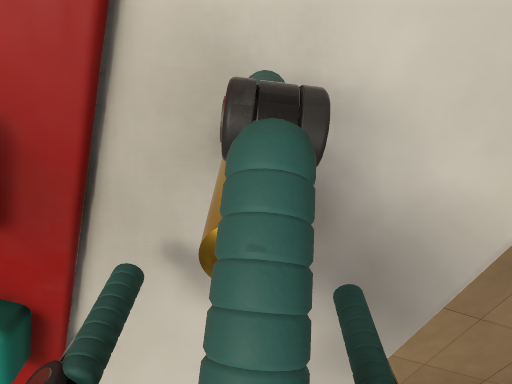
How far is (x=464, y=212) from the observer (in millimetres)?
153

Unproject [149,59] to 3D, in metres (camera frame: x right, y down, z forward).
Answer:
(-0.040, -0.050, 0.119)

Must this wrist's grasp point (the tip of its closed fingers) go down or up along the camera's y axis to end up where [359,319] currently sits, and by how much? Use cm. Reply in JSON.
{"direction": "down", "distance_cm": 3.5}

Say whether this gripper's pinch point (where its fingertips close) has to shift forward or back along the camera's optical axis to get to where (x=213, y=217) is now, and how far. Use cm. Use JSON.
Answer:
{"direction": "back", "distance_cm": 5.2}

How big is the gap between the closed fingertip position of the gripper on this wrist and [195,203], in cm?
3.6

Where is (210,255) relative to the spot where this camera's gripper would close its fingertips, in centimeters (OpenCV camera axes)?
(-0.7, -0.2, -5.5)

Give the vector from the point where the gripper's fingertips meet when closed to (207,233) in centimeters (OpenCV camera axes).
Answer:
(-0.8, -0.7, -5.6)

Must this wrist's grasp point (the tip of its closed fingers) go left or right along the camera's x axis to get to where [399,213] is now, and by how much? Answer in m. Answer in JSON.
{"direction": "right", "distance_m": 0.074}

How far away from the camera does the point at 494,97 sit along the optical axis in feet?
0.407

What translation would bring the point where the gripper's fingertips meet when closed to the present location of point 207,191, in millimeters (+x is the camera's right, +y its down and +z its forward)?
(-19, -17, 19)

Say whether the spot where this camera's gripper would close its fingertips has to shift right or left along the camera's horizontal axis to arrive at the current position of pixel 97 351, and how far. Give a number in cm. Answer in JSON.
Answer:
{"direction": "left", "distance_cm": 5.0}

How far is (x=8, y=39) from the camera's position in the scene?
0.356 ft

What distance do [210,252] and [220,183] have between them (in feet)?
0.081

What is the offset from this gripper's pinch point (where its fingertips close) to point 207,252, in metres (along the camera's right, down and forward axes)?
(-0.008, -0.003, -0.055)

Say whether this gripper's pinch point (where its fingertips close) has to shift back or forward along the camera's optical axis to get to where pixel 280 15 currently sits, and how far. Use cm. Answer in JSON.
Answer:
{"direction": "back", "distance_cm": 2.0}

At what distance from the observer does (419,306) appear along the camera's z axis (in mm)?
190

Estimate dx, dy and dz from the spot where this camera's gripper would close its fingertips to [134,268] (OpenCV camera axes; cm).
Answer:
(-4.9, 1.6, 0.7)

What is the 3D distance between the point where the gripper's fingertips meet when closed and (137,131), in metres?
0.064
